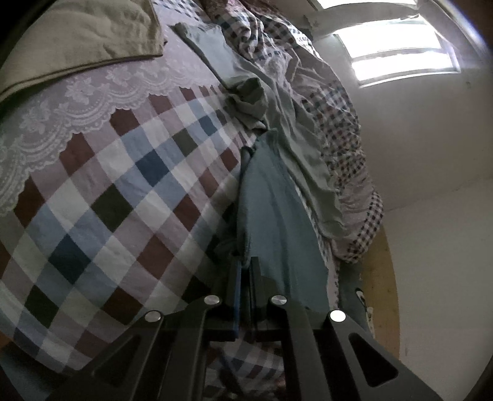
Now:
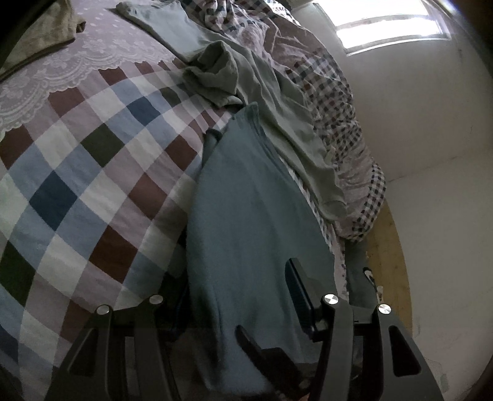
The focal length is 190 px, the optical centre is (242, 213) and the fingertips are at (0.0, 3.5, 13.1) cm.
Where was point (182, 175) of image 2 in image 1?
[229, 174]
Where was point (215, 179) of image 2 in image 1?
[250, 184]
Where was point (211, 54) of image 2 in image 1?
[248, 86]
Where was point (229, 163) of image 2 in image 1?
[258, 174]
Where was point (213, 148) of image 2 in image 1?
[248, 160]
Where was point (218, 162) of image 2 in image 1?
[252, 171]
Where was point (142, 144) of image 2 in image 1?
[207, 148]
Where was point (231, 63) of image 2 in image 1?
[264, 97]
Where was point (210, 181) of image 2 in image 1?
[247, 185]
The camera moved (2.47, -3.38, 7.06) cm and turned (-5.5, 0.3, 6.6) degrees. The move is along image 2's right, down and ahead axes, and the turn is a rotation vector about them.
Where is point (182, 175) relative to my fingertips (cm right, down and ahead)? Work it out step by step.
In image 1: (229, 174)
Lens distortion: small
Corrected for the turn = (229, 174) rotated by (5.5, -0.3, -6.6) degrees = (222, 156)
Parallax in x = 222 - 182 = 40 px
Pixels from centre = 222 - 242 = -20 px
Depth = (focal length * move right - pixels from centre * move ahead) / parallax = (190 * 2.47 - (-20) * 7.06) / 40 = (469.3 - (-141.2)) / 40 = 610.5 / 40 = 15.3 cm
Right of the camera ≈ -5.0 cm
Down from the camera ≈ -3.2 cm
From the fingertips = (right, down, depth) - fingertips = (-5.0, -3.2, 15.3) - (0.0, 3.5, 13.1) = (-5.0, -6.7, 2.2) cm
Would closing now pinch that exact spot? no
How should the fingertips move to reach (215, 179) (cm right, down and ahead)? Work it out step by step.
In image 1: (250, 184)
Lens distortion: small
Corrected for the turn = (250, 184) rotated by (5.5, -0.3, -6.6) degrees = (245, 164)
Parallax in x = 245 - 215 = 30 px
Pixels from centre = 245 - 242 = 3 px
Depth = (focal length * move right - pixels from centre * move ahead) / parallax = (190 * 2.47 - 3 * 7.06) / 30 = (469.3 - 21.18) / 30 = 448.12 / 30 = 14.9 cm
Right of the camera = (x - centre x) * depth / focal length = (215 - 242) * 14.9 / 190 = -2.1 cm
Down from the camera = (y - centre y) * depth / focal length = (179 - 213) * 14.9 / 190 = -2.7 cm
From the fingertips = (right, down, depth) - fingertips = (-2.1, -2.7, 14.9) - (0.0, 3.5, 13.1) = (-2.1, -6.2, 1.8) cm
Would closing now pinch that exact spot? no
